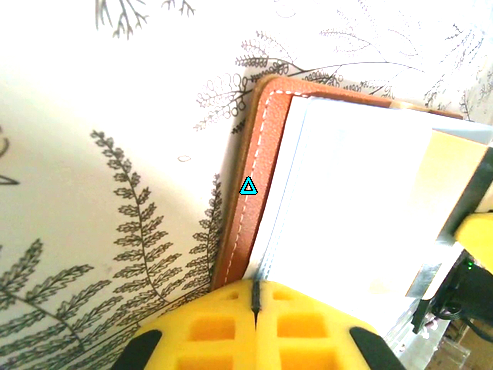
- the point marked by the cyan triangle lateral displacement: 0.2 centimeters to the left
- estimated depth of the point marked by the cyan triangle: 7.4 centimeters
